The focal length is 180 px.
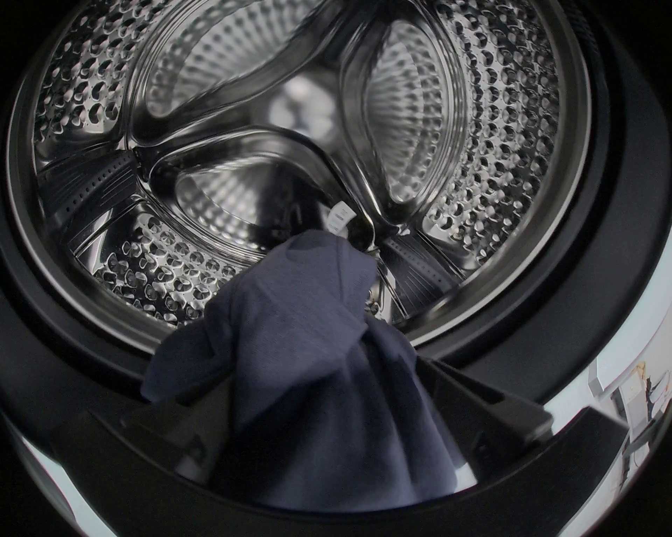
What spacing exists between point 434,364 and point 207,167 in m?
0.31

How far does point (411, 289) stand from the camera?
0.774ft

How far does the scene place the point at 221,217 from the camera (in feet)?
0.86

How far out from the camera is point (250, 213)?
269 millimetres

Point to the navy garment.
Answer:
(316,378)

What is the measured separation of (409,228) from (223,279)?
33.1 centimetres

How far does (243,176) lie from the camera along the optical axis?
0.723 feet

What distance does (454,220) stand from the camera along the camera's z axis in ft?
0.82

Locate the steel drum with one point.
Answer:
(232, 97)

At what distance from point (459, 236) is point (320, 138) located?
0.24 metres

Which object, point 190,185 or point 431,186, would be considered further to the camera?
point 431,186

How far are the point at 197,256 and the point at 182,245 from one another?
3.0 centimetres

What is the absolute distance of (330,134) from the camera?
0.623 ft

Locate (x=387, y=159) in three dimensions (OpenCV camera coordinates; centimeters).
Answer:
(7.7, -16.1, 24.0)

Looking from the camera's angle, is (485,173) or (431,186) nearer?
(485,173)

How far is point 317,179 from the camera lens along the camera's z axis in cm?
23.9

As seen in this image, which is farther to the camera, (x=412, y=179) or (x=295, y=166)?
(x=412, y=179)

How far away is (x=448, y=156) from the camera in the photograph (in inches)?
9.73

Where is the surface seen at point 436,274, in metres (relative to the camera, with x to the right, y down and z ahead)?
(0.122, 0.008, 0.204)
